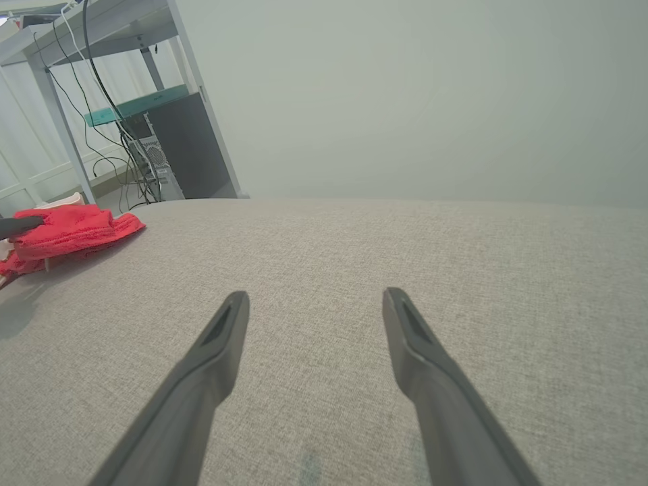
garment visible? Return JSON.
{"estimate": true}
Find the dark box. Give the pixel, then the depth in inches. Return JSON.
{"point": [191, 148], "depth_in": 63.9}
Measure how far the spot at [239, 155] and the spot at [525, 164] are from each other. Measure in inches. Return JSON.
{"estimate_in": 24.3}
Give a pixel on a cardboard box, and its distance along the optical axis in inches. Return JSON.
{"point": null, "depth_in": null}
